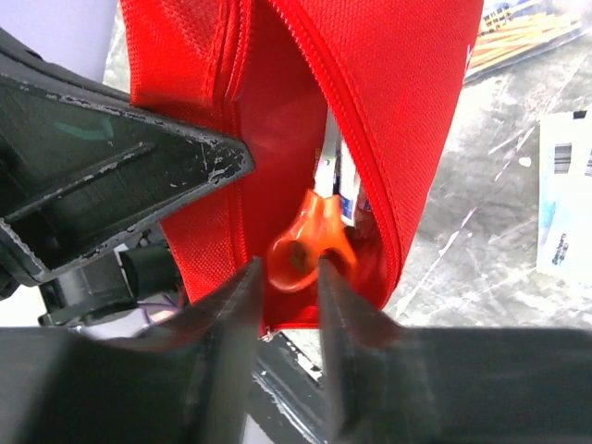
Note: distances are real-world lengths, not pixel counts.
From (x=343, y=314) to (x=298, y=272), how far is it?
0.231 feet

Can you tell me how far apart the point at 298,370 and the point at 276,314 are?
9.38 inches

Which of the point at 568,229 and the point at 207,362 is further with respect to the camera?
the point at 568,229

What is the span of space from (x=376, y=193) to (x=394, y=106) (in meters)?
0.025

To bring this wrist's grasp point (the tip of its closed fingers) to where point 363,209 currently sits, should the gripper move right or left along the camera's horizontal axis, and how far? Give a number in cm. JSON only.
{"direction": "right", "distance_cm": 2.8}

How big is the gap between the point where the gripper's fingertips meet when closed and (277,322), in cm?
3.1

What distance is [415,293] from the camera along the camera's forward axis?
293 millimetres

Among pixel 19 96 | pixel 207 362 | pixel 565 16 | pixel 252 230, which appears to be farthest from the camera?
pixel 565 16

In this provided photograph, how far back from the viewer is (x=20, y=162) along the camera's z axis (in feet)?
0.381

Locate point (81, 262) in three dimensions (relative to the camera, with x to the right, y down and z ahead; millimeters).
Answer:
(-75, 14, 123)

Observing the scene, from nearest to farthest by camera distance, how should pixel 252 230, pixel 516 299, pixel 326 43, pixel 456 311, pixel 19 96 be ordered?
pixel 326 43, pixel 19 96, pixel 252 230, pixel 516 299, pixel 456 311

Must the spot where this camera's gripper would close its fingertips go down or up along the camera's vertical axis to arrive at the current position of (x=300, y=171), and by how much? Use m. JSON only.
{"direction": "up", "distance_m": 0.039}

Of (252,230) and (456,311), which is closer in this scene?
(252,230)

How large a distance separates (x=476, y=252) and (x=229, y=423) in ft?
0.764

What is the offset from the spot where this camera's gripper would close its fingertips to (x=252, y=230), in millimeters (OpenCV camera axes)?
(-16, -14, 4)

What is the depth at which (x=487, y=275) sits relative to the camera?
26.1 cm

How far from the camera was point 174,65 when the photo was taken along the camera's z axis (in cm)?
9.7

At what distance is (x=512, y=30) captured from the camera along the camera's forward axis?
222 mm

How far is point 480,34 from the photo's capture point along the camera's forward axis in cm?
23.1

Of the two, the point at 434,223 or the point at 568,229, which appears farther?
the point at 434,223

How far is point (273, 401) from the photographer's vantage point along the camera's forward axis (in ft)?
1.295

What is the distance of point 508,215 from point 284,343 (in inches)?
9.65

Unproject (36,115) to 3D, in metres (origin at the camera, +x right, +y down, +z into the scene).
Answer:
(-0.083, -0.033, 0.112)

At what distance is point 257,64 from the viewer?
4.17 inches

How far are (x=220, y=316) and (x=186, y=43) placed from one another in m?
0.069

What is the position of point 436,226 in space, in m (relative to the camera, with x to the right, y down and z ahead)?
(0.102, 0.005, 0.278)

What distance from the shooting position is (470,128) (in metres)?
0.256
